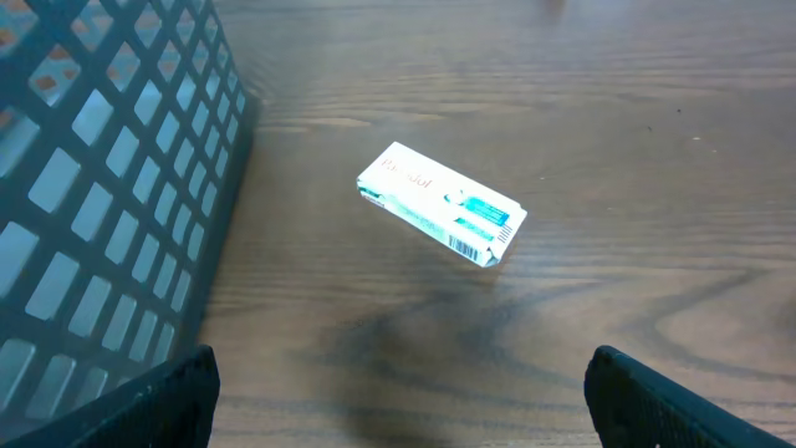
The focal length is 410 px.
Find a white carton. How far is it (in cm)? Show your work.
Position in the image: (465, 215)
Opposite edges: (422, 230), (455, 173)
Size in the image = √((455 - 422)² + (230 - 173)²) = 66 px
Real size ≈ 5.3 cm
Distance from the camera = focal length · real size / size in the image = 410 · 5.3 / 66 = 32.9 cm
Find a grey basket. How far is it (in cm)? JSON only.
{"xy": [128, 111], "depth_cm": 20.4}
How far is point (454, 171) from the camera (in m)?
0.358
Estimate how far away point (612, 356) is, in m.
0.086
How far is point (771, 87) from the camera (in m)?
0.378
